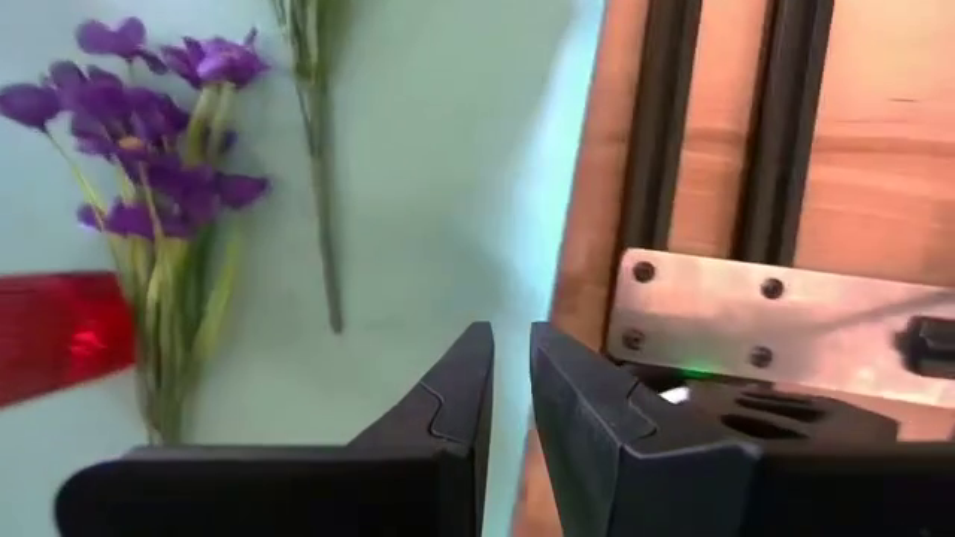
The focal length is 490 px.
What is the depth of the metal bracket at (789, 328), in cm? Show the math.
Actual size ≈ 12.3 cm
Opposite edges: (611, 306), (896, 342)
Apparent size = √((896 − 611)² + (342 − 306)²) = 287 px
Distance = focal length × actual size ÷ apparent size = 490 × 12.3 ÷ 287 = 21.0 cm
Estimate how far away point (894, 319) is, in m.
0.210
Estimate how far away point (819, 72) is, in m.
0.219
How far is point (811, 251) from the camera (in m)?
0.228
